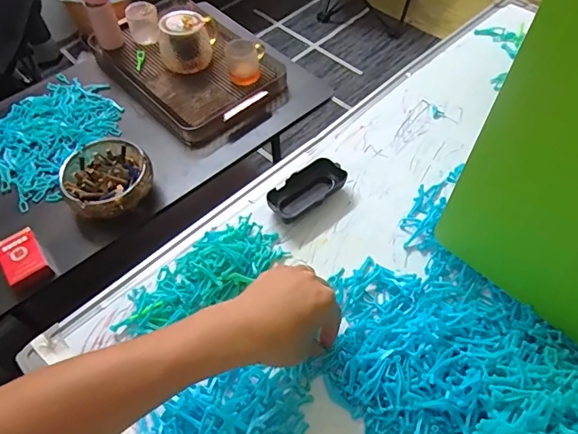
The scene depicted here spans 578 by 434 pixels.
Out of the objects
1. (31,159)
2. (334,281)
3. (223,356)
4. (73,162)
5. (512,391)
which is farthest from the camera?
(31,159)

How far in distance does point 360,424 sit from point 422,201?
29.0 centimetres

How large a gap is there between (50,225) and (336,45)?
1249 millimetres

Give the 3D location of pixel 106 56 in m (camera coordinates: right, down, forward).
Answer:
(-0.378, -0.333, 0.958)

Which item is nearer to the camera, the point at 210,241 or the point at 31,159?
the point at 210,241

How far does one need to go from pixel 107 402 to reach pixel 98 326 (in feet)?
0.667

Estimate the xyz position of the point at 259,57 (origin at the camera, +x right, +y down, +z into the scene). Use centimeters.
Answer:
(-5.5, -30.3, 87.6)

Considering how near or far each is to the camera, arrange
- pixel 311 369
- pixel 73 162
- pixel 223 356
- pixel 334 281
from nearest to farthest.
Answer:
pixel 223 356 < pixel 311 369 < pixel 334 281 < pixel 73 162

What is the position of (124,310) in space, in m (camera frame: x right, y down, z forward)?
(-0.186, 0.105, 0.522)

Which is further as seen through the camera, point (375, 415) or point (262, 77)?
point (262, 77)

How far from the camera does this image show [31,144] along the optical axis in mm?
847

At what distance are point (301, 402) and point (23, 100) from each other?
802mm

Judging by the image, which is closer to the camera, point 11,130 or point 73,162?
point 73,162

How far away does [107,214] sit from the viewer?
705 mm

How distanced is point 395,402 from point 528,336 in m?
0.161

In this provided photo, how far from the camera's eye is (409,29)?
5.484ft

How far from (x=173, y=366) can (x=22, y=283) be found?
0.446 meters

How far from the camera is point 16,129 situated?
86.0 cm

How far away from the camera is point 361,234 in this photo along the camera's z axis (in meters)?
0.581

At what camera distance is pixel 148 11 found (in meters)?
0.942

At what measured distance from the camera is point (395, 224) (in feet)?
1.927

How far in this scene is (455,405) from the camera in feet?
1.404

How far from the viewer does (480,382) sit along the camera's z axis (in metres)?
0.432
